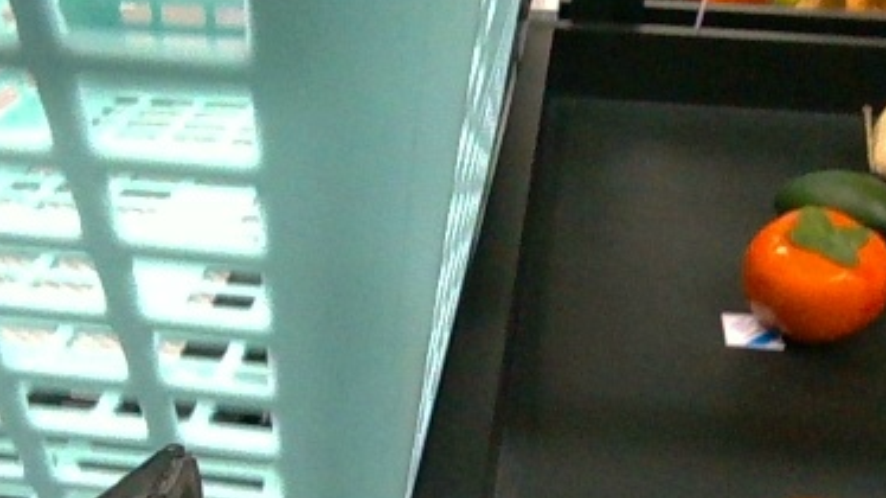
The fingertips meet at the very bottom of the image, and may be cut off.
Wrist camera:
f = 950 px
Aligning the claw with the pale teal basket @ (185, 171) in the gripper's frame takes 5.6 centimetres to the left and 1.1 centimetres up.
